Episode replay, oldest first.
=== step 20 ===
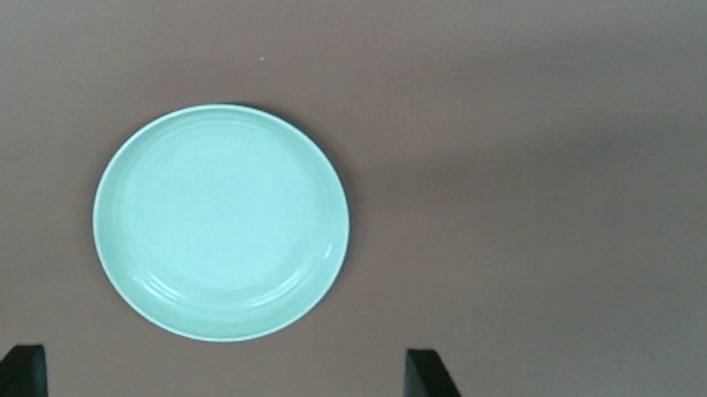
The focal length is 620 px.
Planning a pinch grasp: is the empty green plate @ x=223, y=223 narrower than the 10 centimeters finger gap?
No
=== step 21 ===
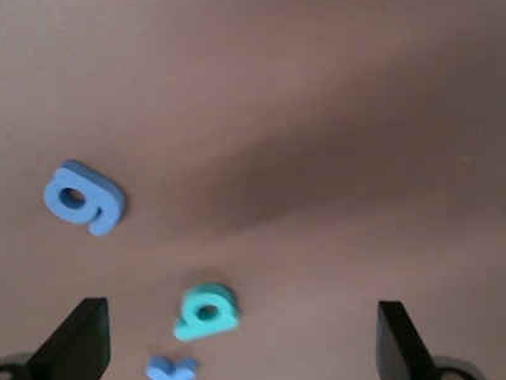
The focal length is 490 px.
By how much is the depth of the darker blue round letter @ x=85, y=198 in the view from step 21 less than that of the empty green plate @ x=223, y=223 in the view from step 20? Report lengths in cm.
29.4 centimeters
